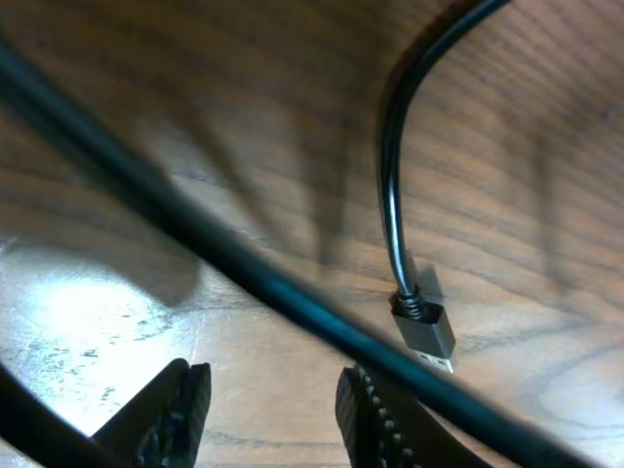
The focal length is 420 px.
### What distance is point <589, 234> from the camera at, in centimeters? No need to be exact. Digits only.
16

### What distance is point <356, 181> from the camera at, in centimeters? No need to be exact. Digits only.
10

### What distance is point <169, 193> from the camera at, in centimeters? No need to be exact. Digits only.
9

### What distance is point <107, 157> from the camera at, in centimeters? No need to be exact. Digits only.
8

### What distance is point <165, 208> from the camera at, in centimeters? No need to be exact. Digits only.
9

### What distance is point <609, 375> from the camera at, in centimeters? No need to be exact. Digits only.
24

